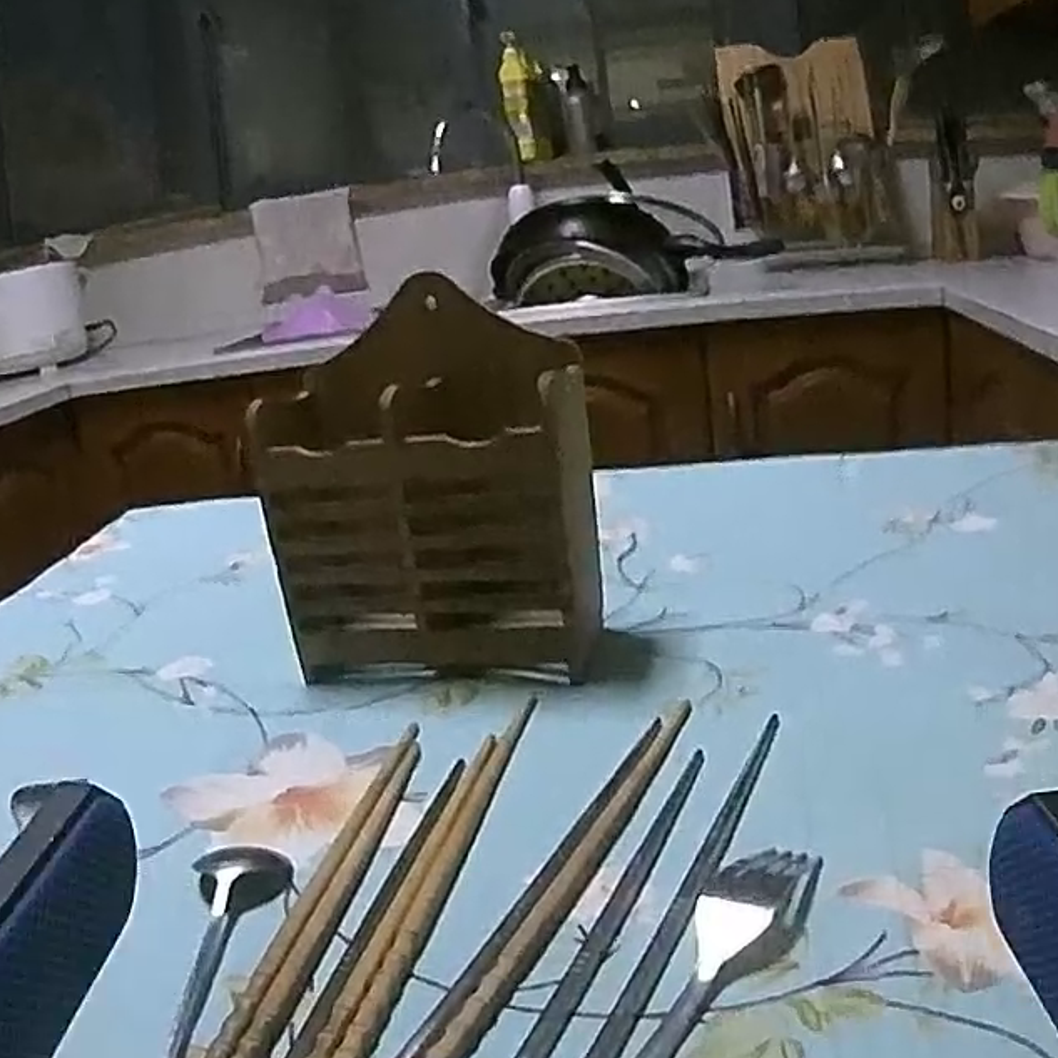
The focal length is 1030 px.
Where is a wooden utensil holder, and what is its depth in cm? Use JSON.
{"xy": [428, 468], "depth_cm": 42.0}
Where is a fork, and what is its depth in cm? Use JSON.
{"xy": [752, 913], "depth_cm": 27.1}
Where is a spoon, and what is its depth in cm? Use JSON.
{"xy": [243, 876], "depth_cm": 31.5}
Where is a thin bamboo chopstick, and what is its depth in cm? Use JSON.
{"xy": [447, 1042], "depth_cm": 23.6}
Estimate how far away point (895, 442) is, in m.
1.36
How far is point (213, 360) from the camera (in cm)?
143.9
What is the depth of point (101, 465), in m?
1.51
